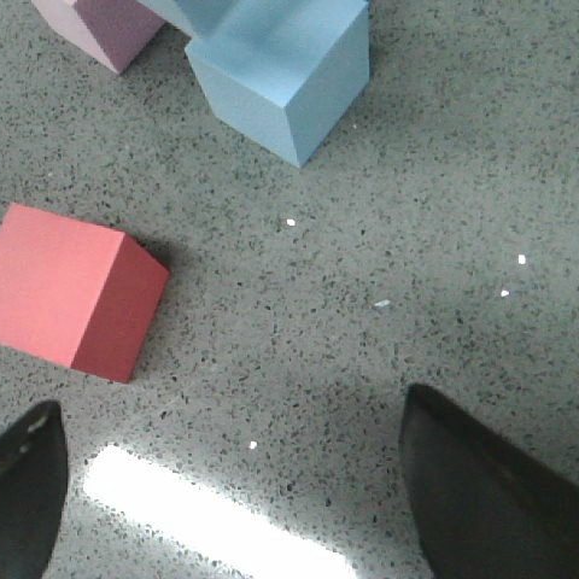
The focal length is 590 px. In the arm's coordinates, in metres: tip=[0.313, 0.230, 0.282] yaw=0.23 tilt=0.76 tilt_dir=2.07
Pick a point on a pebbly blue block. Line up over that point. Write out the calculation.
Pebbly blue block: pixel (281, 69)
Where the gripper would land: (336, 473)
Gap right in the picture ≈ -0.002 m
Gap up in the picture ≈ 0.164 m
Picture right, in the arm's axes = (cos(yaw), sin(yaw)) = (cos(0.23), sin(0.23)) = (0.974, 0.228)
Picture up, in the arm's axes = (-sin(yaw), cos(yaw)) = (-0.228, 0.974)
Move = gap right × picture right + gap up × picture up = -0.002 × (0.974, 0.228) + 0.164 × (-0.228, 0.974) = (-0.039, 0.159) m
New position = tip + move = (0.313, 0.230) + (-0.039, 0.159) = (0.274, 0.389) m
Length of the move = √((-0.039)² + 0.159²) = 0.164 m
Already lined up (within 0.02 m)? 0.164 ≥ 0.02, so no
